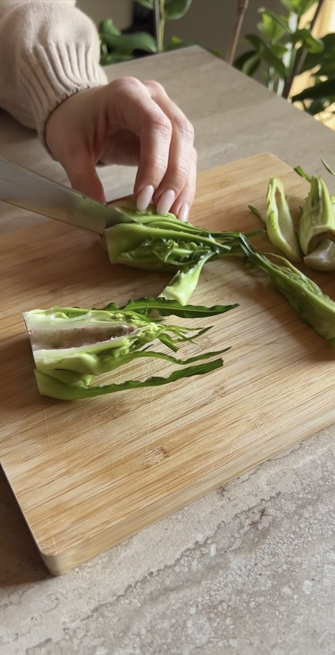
If I drew a straight line from the ribbed cuff near (x=57, y=79) to the green leaf near (x=105, y=389), how long would it be? Use a full sentence. A string stretched from the ribbed cuff near (x=57, y=79) to the green leaf near (x=105, y=389) would measure 30.8 centimeters.
distance camera the cut vegetable piece near (x=109, y=343)
Use a full sentence. The picture puts the cut vegetable piece near (x=109, y=343) at a depth of 51.6 centimeters.
Tell me the distance between the camera and the green leaf near (x=105, y=389). Use a full sentence. The depth of the green leaf near (x=105, y=389) is 50.5 centimeters.
I'm trying to tell which is farther from the camera, the ribbed cuff or the spot at (x=191, y=379). Use a full sentence. Between the ribbed cuff and the spot at (x=191, y=379), the object deeper in the scene is the ribbed cuff.
Has the spot at (x=210, y=505) got more than 100 centimeters of space between it and the camera? (yes/no) no
Which has the lower depth value, the spot at (x=14, y=399) or the spot at (x=214, y=104)? Use a full sentence. When the spot at (x=14, y=399) and the spot at (x=214, y=104) are compared by distance to the camera, the closer is the spot at (x=14, y=399).
Taking depth into account, what's the distance between the spot at (x=191, y=379) and the cut vegetable piece near (x=109, y=343)? Use a full sentence. The cut vegetable piece near (x=109, y=343) lies at a distance from the spot at (x=191, y=379) of about 5.9 centimeters.
